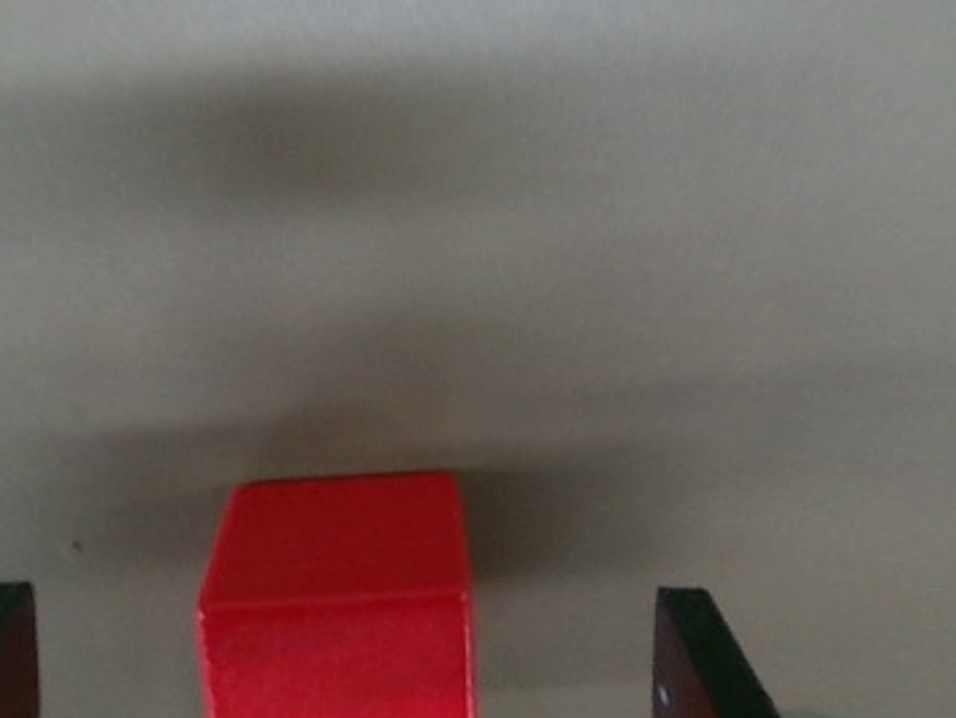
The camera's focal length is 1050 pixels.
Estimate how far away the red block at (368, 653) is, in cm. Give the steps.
Actual size ≈ 4.9 cm
Edge pixels: (201, 663), (474, 648)
Size in pixels = √((474 - 201)² + (663 - 648)²) = 273 px
Depth = focal length × actual size / size in pixels = 1050 × 4.9 / 273 = 18.8 cm
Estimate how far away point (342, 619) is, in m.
0.184
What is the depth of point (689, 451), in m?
0.229
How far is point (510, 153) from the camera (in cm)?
21.3
